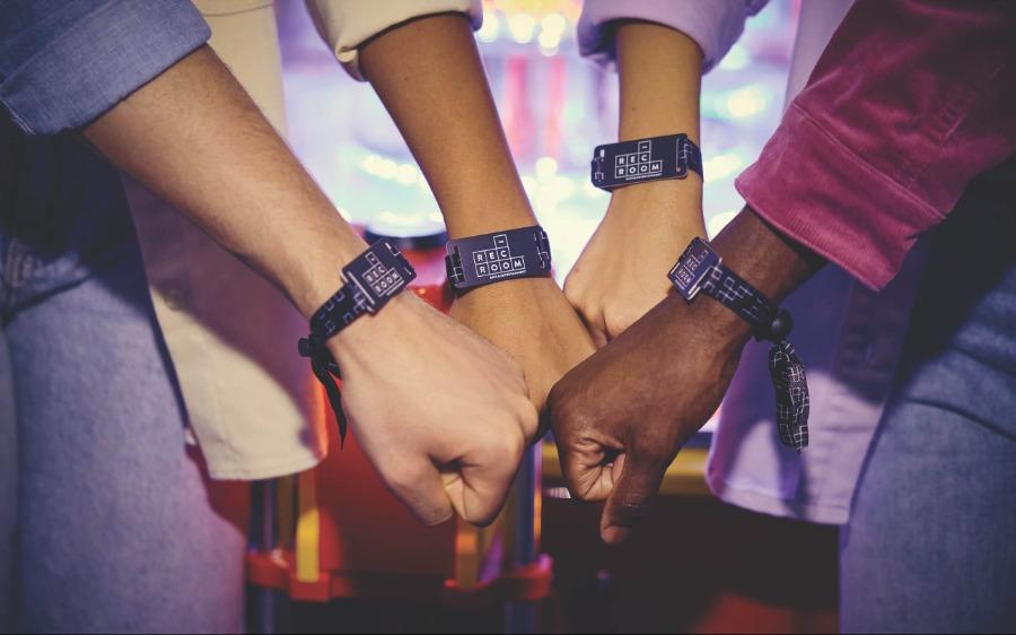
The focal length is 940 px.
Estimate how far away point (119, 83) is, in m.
0.483
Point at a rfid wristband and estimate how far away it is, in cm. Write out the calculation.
Position in the image: (762, 324)
Endpoints: (692, 241), (807, 444)
Apparent span = sqrt((807 - 692)^2 + (444 - 241)^2) = 233 px
True span: about 13.0 cm
Distance = focal length * true span / apparent span = 940 * 13.0 / 233 = 52.4 cm
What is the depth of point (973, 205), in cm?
61.0
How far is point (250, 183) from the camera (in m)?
0.499
